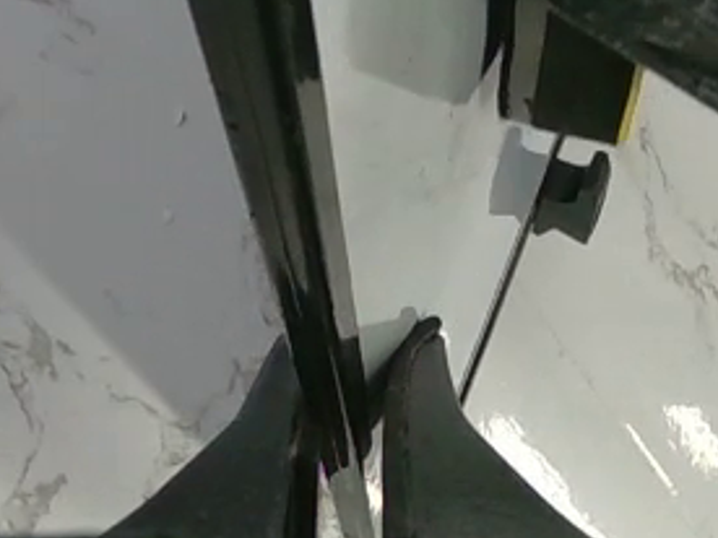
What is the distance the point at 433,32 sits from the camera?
0.10m

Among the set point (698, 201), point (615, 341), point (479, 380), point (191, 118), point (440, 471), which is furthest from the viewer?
point (698, 201)

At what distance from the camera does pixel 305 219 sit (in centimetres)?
8.1

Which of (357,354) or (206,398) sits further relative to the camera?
(206,398)

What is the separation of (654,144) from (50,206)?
220 millimetres

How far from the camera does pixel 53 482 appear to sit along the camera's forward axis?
0.666ft

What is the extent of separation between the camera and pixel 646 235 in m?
0.34

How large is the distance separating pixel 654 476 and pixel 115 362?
198 mm

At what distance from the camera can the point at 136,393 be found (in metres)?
0.22

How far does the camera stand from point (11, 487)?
0.20 m

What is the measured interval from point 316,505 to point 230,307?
0.491ft

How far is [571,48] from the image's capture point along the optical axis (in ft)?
0.39

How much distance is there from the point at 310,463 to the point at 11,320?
12.2 centimetres

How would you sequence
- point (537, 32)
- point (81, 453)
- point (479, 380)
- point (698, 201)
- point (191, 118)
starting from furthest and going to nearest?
1. point (698, 201)
2. point (479, 380)
3. point (191, 118)
4. point (81, 453)
5. point (537, 32)

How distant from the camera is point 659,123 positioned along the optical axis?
13.83 inches

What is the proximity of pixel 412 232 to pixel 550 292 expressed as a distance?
195 millimetres

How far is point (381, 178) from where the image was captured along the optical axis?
0.10m

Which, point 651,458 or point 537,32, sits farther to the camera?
point 651,458

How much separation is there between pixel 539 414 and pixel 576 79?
7.51 inches

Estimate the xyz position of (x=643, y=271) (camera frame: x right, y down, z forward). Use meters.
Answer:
(0.095, 0.001, 0.339)

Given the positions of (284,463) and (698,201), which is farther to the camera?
(698,201)

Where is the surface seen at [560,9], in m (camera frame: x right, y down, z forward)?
(0.021, -0.027, 0.104)

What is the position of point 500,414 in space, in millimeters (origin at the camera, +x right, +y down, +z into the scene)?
(40, 41, 289)
